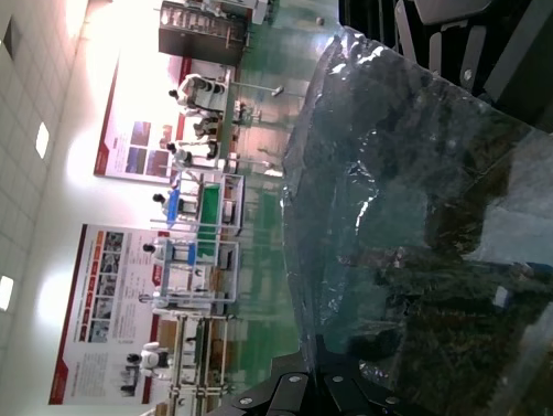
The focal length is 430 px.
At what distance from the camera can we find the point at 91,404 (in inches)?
241.73

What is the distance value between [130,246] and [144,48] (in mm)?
3289

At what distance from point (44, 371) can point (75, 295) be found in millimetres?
1084

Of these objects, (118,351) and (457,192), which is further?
(118,351)

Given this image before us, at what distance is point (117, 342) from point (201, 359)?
1.357 m

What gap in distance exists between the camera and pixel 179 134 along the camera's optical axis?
6976 mm

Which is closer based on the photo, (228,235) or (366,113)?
(366,113)

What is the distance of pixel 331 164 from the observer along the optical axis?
174 millimetres

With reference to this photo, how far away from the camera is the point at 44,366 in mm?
6142

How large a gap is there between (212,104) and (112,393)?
4.495 meters

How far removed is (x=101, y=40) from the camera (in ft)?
23.136

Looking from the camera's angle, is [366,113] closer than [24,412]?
Yes

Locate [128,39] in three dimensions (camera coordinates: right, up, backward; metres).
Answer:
(-2.446, 2.788, -7.111)

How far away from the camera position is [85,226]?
647.9cm

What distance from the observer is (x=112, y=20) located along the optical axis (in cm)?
710.6

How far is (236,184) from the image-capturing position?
598.6cm

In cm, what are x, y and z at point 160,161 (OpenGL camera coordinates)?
(-181.8, 73.1, -684.5)

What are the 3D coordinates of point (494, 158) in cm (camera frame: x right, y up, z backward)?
(9.2, 2.1, -17.7)

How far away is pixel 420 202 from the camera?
176 millimetres

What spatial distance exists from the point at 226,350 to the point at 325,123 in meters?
5.881

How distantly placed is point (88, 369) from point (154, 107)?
4.010m
